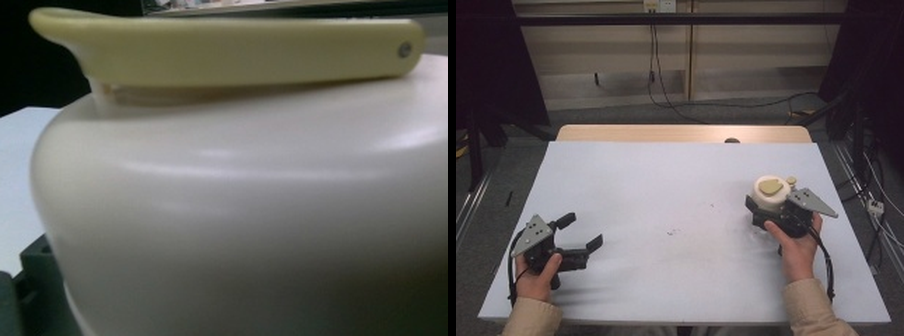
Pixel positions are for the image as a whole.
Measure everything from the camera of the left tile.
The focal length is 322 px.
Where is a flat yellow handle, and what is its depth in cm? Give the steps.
Pixel: (235, 46)
Endpoints: (225, 84), (227, 19)
Size in the image = √((227 - 225)² + (84 - 19)²) = 65 px
Actual size ≈ 1.2 cm
Depth = focal length × actual size / size in the image = 322 × 1.2 / 65 = 5.9 cm
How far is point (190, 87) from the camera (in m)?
0.067
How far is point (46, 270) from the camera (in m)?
0.065
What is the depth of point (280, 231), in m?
0.048
